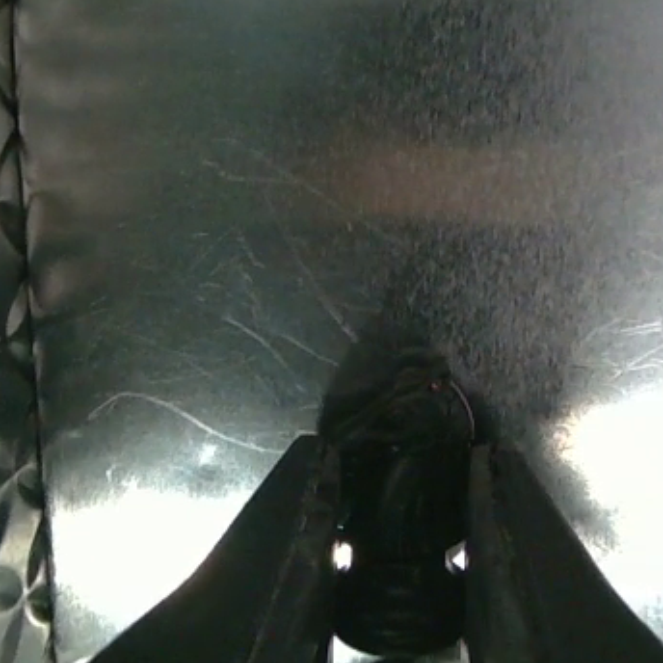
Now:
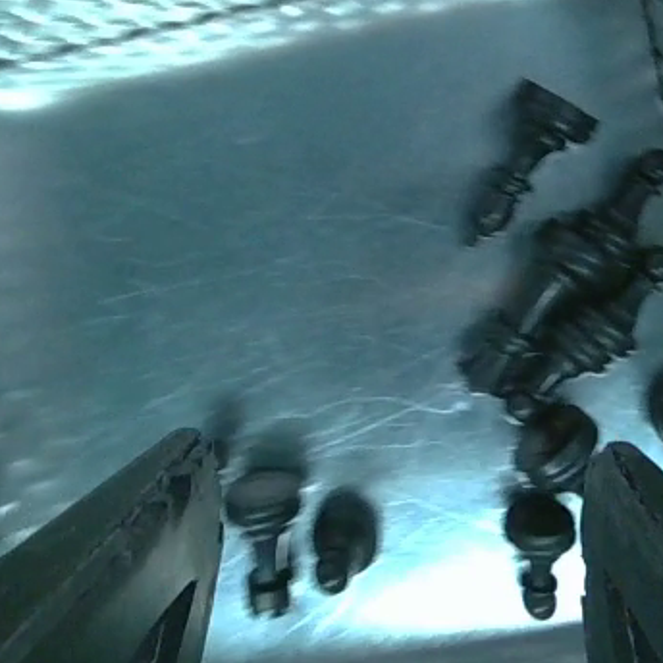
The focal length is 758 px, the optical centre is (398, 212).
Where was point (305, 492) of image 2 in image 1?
out of view
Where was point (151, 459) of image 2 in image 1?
on the gripper
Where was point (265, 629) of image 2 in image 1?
out of view
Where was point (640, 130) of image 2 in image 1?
out of view
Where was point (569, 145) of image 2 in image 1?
out of view
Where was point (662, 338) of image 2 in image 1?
out of view
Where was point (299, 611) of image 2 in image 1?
out of view
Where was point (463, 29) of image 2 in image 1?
out of view
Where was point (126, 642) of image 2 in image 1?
on the gripper
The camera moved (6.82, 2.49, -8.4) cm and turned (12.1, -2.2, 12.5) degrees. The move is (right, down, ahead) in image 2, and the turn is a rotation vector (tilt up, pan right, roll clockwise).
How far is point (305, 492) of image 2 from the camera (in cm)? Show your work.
In image 1: out of view, so can't triangulate
Estimated depth ≈ 17.0 cm
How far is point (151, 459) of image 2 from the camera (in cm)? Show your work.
In image 1: it moves with the camera, so can't triangulate
Estimated depth ≈ 8.0 cm
